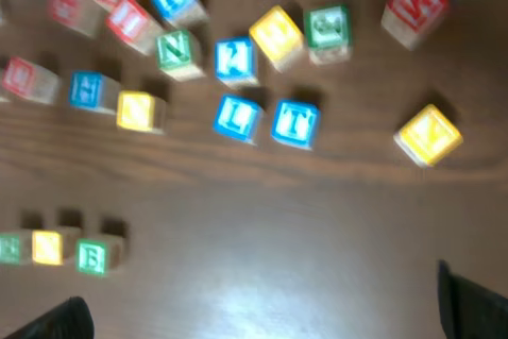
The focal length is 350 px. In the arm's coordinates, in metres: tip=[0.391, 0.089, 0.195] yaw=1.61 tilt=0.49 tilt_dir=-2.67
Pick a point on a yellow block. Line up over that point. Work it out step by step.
Yellow block: at (274, 32)
Where the gripper would land: (308, 235)
Gap right in the image ~ -0.022 m
Gap up in the image ~ 0.158 m
Image right, in the arm's axes = (cos(yaw), sin(yaw)) = (cos(1.61), sin(1.61)) = (-0.039, 0.999)
Image up, in the arm's axes = (-sin(yaw), cos(yaw)) = (-0.999, -0.039)
Move = gap right * image right + gap up * image up = -0.022 * (-0.039, 0.999) + 0.158 * (-0.999, -0.039) = (-0.157, -0.028) m
Target = tip + move = (0.391, 0.089) + (-0.157, -0.028) = (0.234, 0.061) m
Distance to move = sqrt((-0.157)**2 + (-0.028)**2) = 0.159 m
Lined up to begin with (within 0.02 m)? 0.159 >= 0.02, so no
